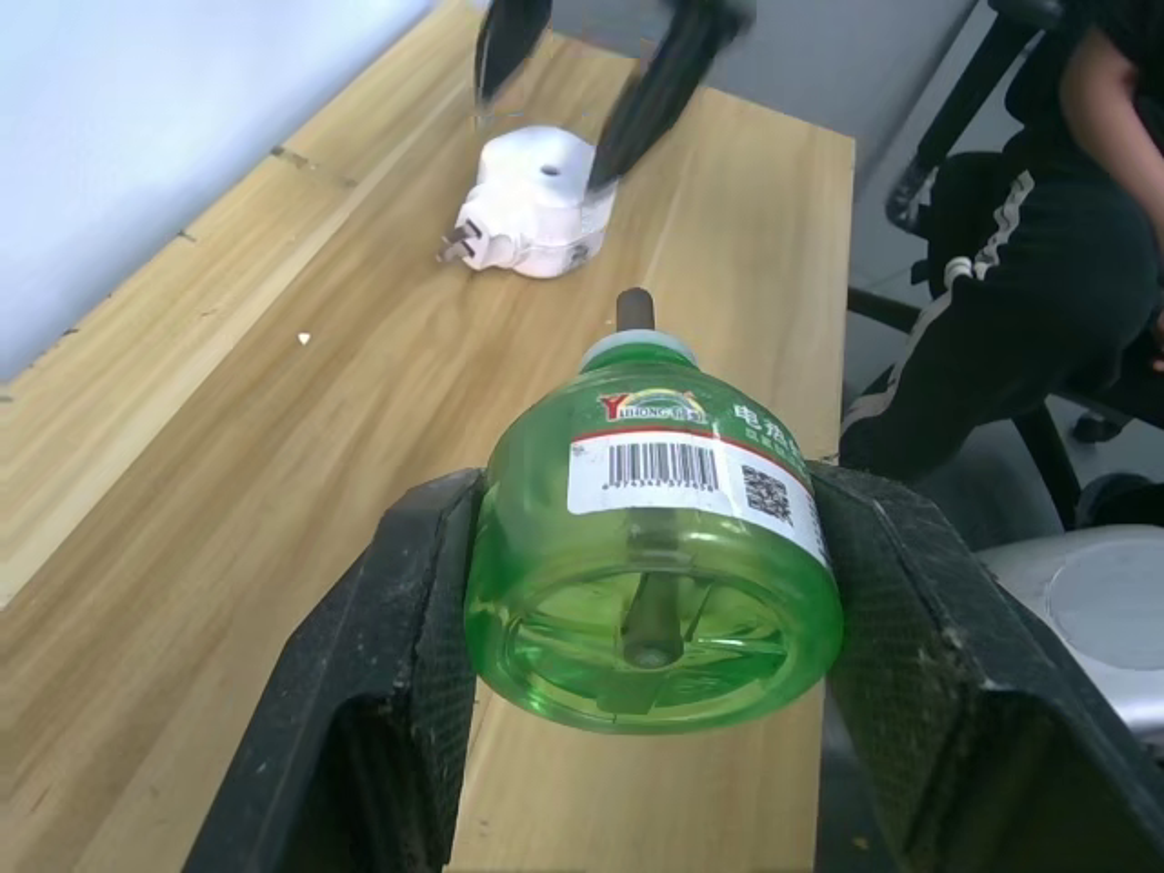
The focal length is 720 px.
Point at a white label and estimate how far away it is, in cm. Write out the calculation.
Pixel: (637, 468)
Edges: (570, 460), (816, 512)
Apparent size = √((816 − 570)² + (512 − 460)²) = 251 px
Actual size ≈ 2.8 cm
Distance from the camera = focal length × actual size ÷ apparent size = 720 × 2.8 ÷ 251 = 8.0 cm
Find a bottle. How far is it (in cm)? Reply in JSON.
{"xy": [652, 595], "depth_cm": 7.4}
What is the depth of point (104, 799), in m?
0.17
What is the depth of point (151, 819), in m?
0.17
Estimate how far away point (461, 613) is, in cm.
7.8
